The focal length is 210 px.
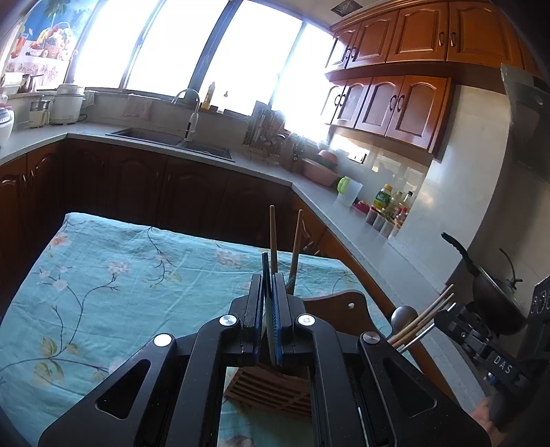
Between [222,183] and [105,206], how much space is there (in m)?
0.75

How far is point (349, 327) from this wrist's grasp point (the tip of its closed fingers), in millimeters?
128

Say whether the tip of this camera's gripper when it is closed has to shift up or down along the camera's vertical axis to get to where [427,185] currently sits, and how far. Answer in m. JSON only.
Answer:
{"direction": "up", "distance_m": 0.210}

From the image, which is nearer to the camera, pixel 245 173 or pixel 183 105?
pixel 245 173

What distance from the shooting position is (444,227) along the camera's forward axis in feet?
1.99

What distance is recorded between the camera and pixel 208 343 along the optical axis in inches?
2.60

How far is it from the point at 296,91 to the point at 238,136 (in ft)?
2.39

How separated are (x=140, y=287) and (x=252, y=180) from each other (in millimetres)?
947

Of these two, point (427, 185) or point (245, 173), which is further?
point (245, 173)

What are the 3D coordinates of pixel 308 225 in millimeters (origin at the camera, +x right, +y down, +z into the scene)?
(205, -2, 977)

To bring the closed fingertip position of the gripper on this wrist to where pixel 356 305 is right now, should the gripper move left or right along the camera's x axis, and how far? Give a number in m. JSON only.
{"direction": "right", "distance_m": 0.091}

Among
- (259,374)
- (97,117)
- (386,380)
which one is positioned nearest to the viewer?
(386,380)

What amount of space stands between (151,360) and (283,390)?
166mm

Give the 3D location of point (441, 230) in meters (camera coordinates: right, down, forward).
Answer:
(0.697, 0.019, 0.620)

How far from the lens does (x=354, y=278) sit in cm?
57.5

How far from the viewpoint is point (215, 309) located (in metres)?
0.33

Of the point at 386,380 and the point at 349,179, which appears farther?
the point at 349,179

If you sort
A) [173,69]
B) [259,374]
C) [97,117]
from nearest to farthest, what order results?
[259,374]
[97,117]
[173,69]

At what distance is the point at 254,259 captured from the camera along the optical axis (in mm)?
492

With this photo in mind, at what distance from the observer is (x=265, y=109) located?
52.62 inches

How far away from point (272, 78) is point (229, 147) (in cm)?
75.6

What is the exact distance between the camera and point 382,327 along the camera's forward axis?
415 mm

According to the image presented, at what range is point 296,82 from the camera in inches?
62.03

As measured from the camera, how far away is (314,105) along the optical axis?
1666 mm

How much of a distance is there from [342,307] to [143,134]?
4.995 ft

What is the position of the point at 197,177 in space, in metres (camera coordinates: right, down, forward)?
(-0.365, -0.262, 1.087)

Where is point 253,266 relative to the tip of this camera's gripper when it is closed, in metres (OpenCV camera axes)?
(-0.024, 0.056, 0.339)
